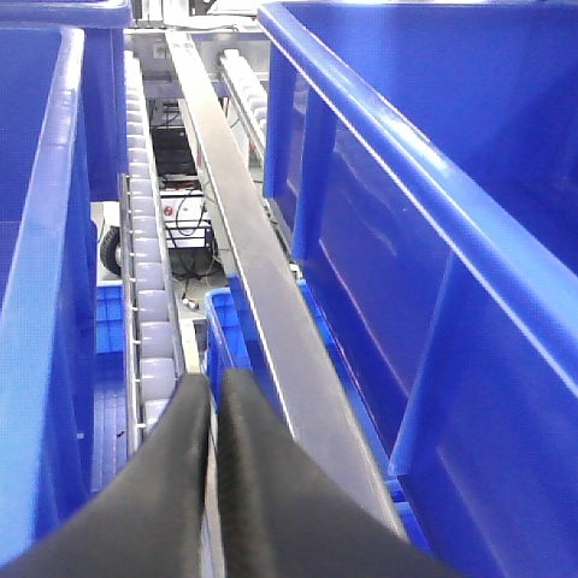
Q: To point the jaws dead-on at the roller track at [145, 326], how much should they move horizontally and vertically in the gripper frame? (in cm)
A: left: 4.7 centimeters, then down: 12.8 centimeters
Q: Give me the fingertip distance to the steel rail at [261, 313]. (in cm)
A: around 21.9 centimeters
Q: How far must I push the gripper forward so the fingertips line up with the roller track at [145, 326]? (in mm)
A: around 279 millimeters
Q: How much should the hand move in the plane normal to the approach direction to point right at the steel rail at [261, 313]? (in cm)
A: right: 2.8 centimeters, then down: 8.0 centimeters
